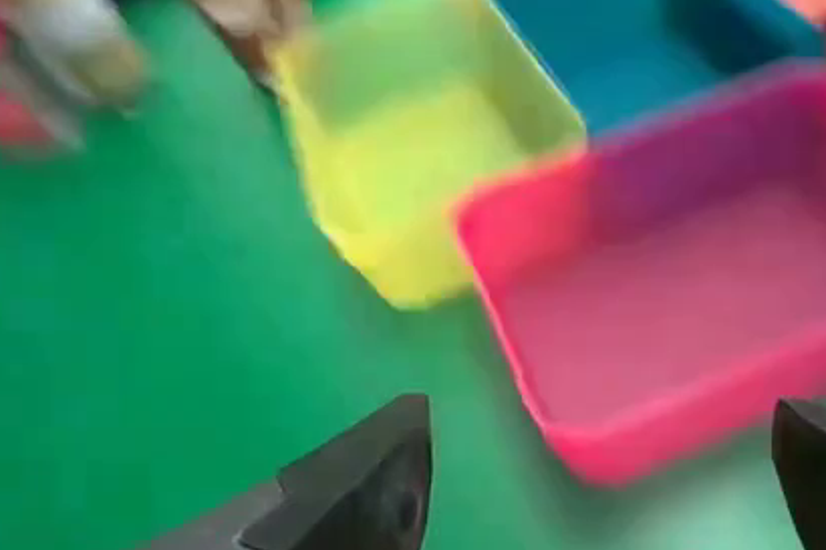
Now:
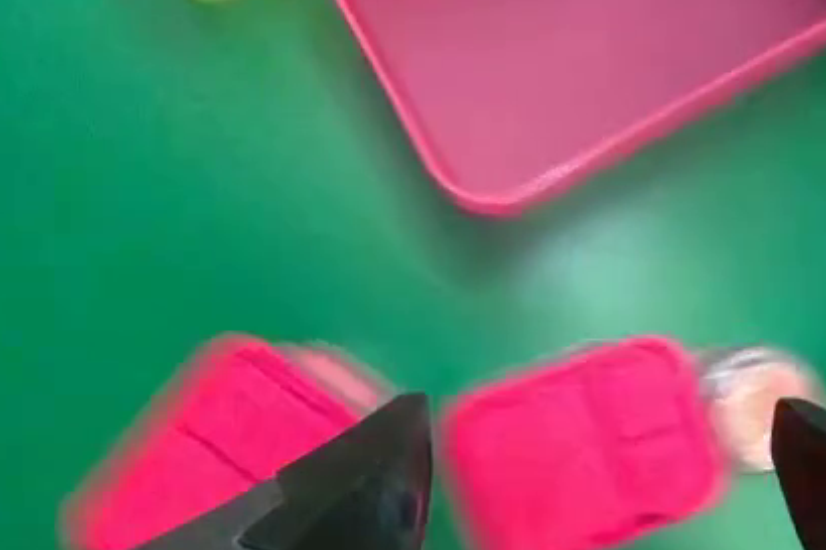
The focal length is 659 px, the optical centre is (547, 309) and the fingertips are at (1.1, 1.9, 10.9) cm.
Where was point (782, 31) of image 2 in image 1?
out of view
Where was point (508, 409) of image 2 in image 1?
out of view
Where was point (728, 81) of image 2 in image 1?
[808, 343]
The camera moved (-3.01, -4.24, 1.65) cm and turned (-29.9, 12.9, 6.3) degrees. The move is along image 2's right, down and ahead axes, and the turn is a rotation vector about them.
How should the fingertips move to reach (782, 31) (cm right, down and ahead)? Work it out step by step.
Same point in image 1: out of view, so can't triangulate
Depth by eye ≈ 24.7 cm
Right of the camera = (x − centre x) × depth ÷ focal length = (782 − 547) × 24.7 ÷ 659 = 8.8 cm
Down from the camera = (y − centre y) × depth ÷ focal length = (31 − 309) × 24.7 ÷ 659 = -10.4 cm
From the fingertips = (right, down, depth) − fingertips = (8.8, -10.4, 24.7) − (1.1, 1.9, 10.9) = (7.7, -12.3, 13.8) cm
Is that point where the fingertips would close? no
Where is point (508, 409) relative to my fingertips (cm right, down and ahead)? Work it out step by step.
Same point in image 1: out of view, so can't triangulate
Depth by eye ≈ 16.8 cm
Right of the camera = (x − centre x) × depth ÷ focal length = (508 − 547) × 16.8 ÷ 659 = -1.0 cm
Down from the camera = (y − centre y) × depth ÷ focal length = (409 − 309) × 16.8 ÷ 659 = 2.5 cm
From the fingertips = (right, down, depth) − fingertips = (-1.0, 2.5, 16.8) − (1.1, 1.9, 10.9) = (-2.1, 0.6, 5.9) cm
Is that point where the fingertips would close? no
